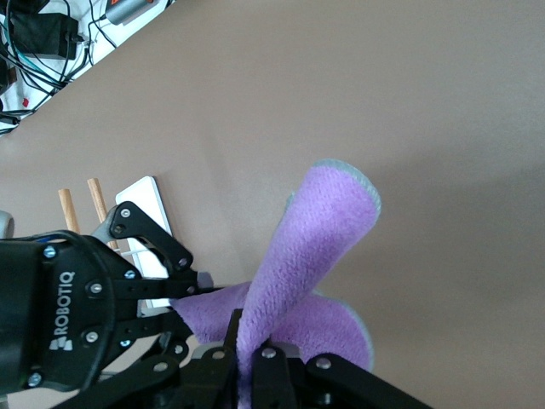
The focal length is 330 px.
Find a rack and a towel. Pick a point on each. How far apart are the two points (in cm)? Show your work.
Rack: at (150, 204), depth ≈ 58.8 cm
Towel: at (315, 247), depth ≈ 14.4 cm
Difference across the image ≈ 24.1 cm
Depth difference = 58.8 − 14.4 = 44.4 cm
Total distance = √(difference across the image² + depth difference²) = √(24.1² + 44.4²) = 50.5 cm
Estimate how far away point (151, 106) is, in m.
0.587
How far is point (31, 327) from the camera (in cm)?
15.6
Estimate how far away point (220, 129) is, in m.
0.519
